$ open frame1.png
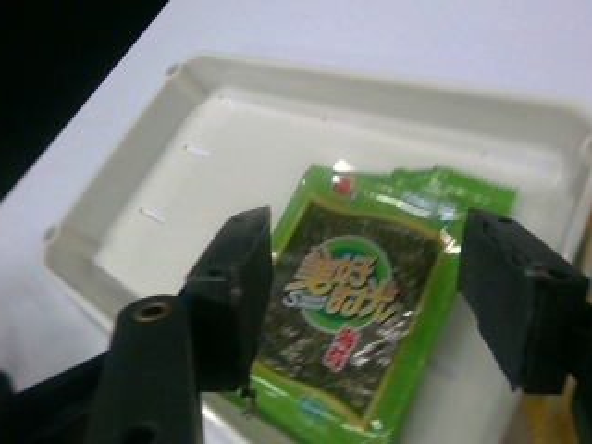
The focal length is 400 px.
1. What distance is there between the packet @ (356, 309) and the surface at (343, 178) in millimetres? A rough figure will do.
About 74 mm.
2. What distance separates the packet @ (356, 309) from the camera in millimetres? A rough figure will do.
About 195 mm.
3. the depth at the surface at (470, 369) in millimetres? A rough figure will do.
About 178 mm.
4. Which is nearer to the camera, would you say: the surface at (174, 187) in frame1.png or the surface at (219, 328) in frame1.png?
The surface at (219, 328) in frame1.png.
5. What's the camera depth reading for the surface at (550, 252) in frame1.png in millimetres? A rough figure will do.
About 76 mm.
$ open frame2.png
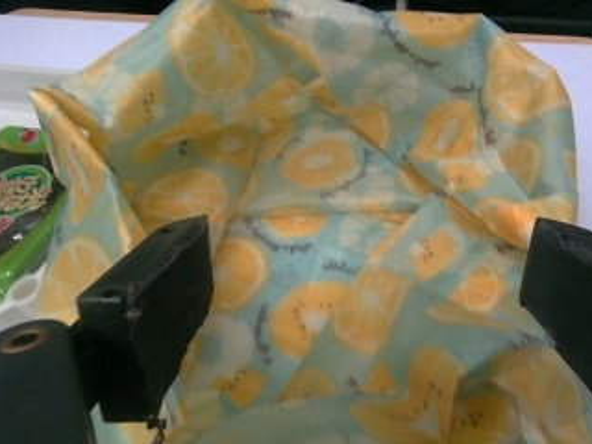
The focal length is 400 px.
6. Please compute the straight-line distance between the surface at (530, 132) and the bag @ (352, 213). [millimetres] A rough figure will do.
About 103 mm.
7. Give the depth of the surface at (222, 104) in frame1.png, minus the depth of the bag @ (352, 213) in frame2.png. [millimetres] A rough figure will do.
113 mm.
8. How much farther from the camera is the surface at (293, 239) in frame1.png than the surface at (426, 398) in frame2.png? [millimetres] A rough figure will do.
101 mm.
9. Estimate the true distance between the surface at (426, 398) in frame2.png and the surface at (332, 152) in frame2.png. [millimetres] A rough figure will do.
About 171 mm.
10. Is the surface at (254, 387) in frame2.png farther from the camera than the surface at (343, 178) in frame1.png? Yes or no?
No.
